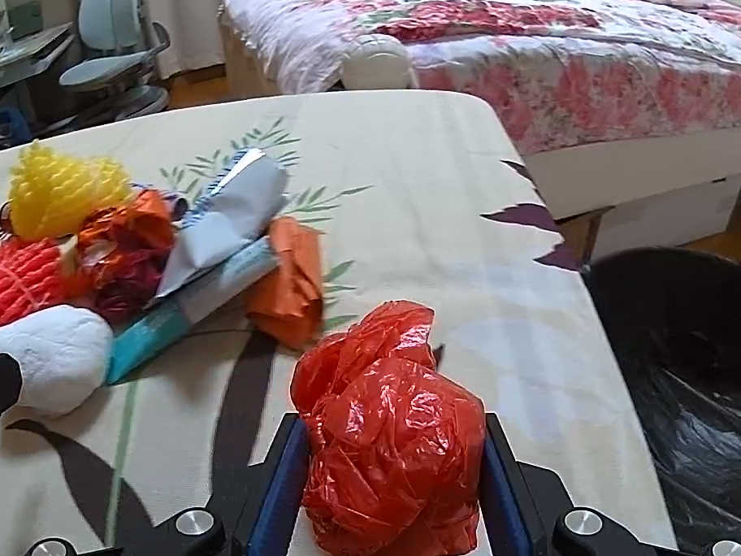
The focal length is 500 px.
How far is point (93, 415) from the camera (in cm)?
17.7
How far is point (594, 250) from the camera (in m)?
1.176
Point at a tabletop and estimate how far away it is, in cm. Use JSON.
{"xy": [390, 171], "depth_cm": 32.0}
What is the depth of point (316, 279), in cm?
21.0
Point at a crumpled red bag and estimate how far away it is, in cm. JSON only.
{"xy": [390, 431], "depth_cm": 10.3}
